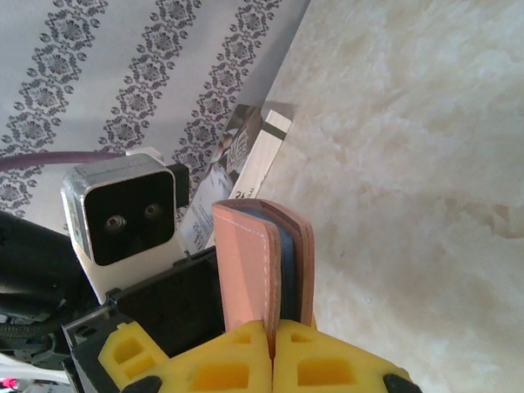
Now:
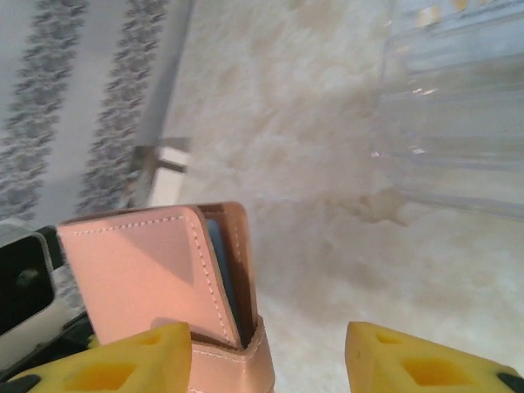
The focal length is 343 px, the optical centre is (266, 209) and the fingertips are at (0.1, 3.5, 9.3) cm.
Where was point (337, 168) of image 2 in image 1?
[472, 167]
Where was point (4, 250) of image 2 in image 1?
[140, 180]
